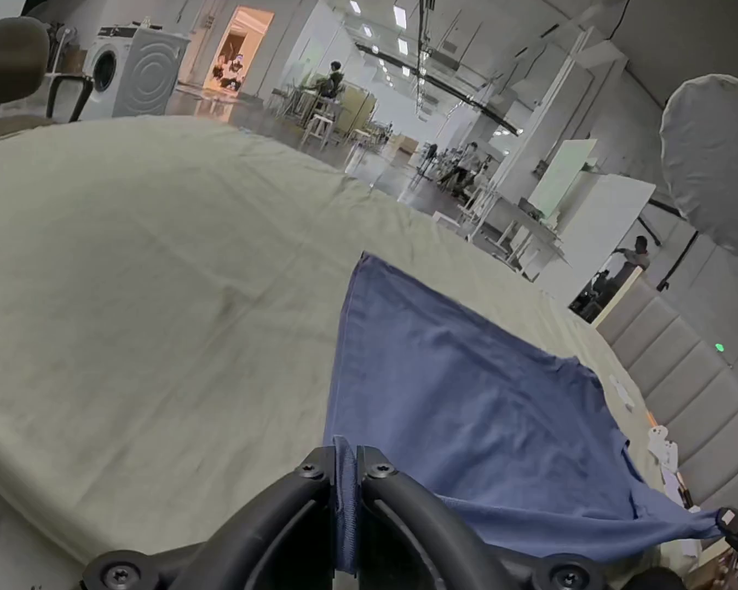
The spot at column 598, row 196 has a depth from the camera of two hundred ninety-six centimetres.
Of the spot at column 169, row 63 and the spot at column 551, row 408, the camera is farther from the spot at column 169, row 63.
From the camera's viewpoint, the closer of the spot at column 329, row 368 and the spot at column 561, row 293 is the spot at column 329, row 368.
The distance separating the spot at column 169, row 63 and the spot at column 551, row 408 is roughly two hundred ninety-three centimetres.
